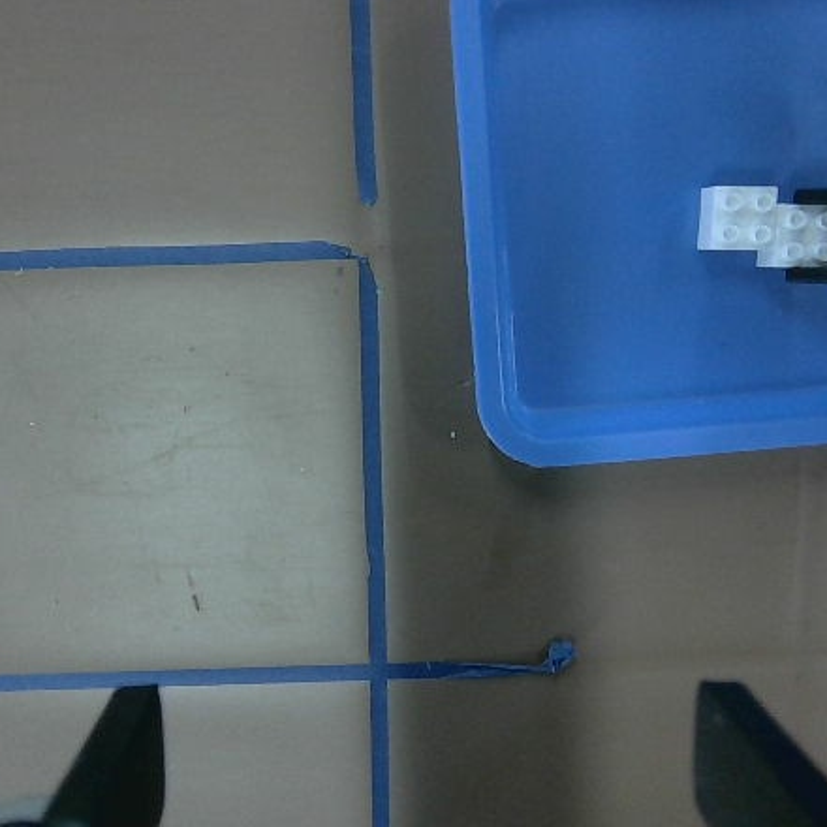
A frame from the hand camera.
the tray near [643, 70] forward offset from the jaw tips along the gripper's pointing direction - 0.314 meters
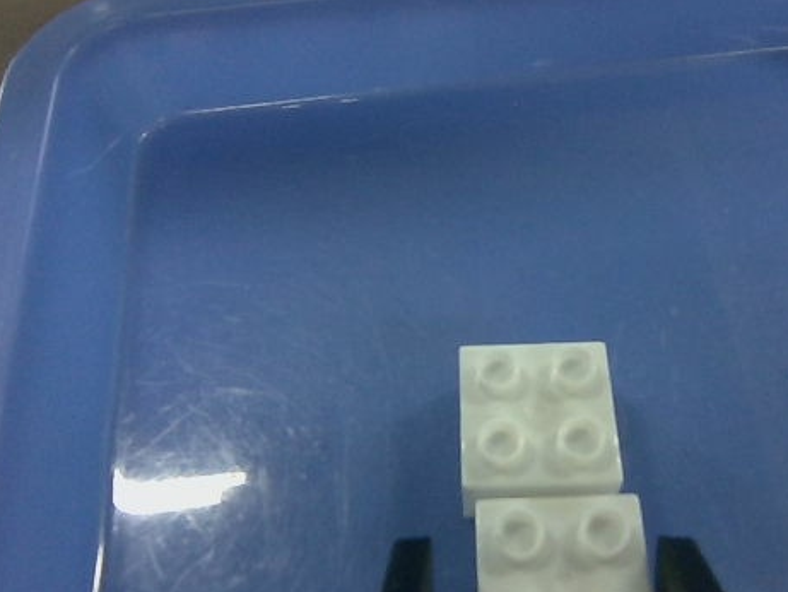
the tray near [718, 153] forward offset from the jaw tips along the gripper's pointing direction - 0.080 meters
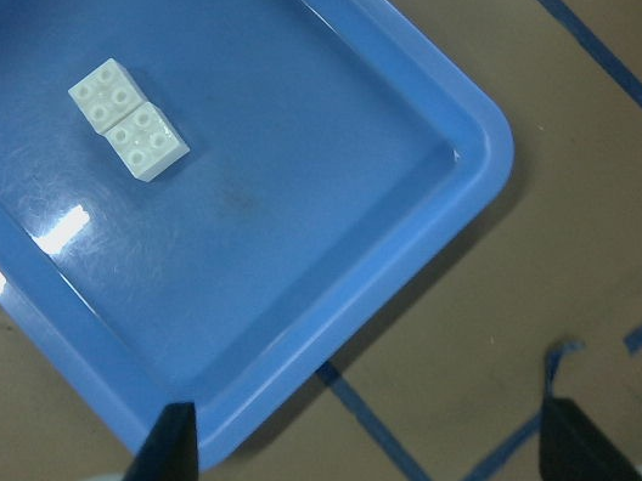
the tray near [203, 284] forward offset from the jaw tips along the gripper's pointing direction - 0.168 meters
